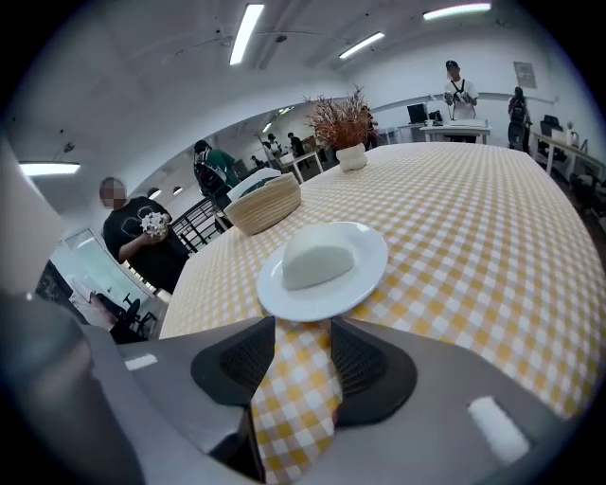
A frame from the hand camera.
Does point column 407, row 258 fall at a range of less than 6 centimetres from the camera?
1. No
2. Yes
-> 1. No
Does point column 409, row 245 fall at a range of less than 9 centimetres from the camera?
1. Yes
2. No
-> 2. No
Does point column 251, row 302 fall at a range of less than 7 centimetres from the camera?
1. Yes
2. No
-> 2. No
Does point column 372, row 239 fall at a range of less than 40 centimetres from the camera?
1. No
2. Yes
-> 2. Yes
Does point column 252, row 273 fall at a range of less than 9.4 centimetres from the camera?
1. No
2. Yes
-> 1. No
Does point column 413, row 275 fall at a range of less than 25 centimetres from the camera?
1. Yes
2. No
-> 1. Yes
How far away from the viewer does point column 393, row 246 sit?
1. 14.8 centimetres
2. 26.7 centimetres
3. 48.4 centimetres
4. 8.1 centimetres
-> 1. 14.8 centimetres
